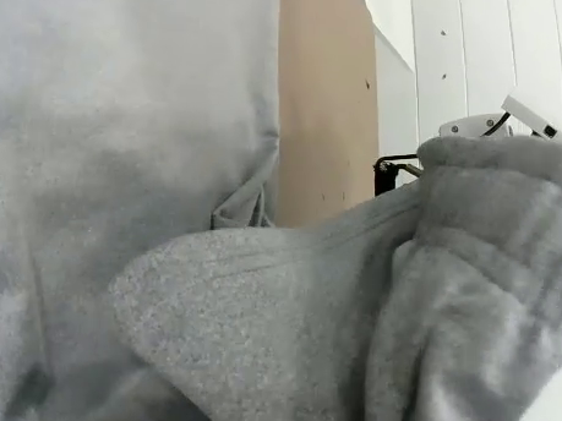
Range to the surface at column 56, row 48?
Roughly 6.9 in.

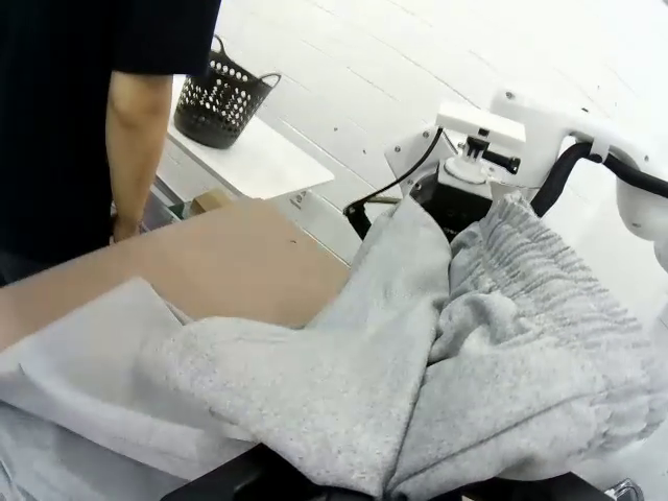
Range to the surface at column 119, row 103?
Roughly 13.3 in.

